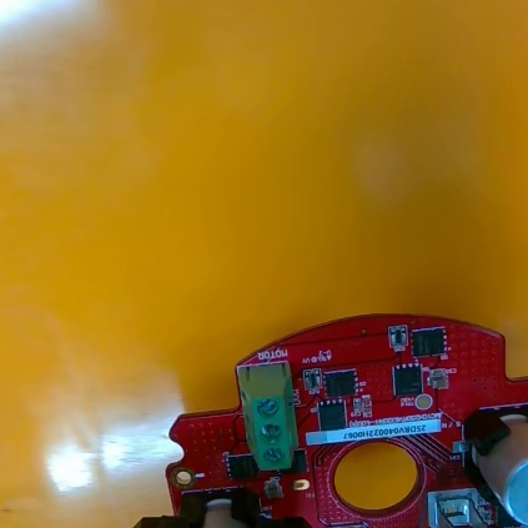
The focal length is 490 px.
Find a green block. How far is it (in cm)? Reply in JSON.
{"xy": [267, 397], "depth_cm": 10.0}
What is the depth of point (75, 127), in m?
0.102
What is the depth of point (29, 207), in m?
0.109
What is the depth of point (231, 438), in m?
0.111
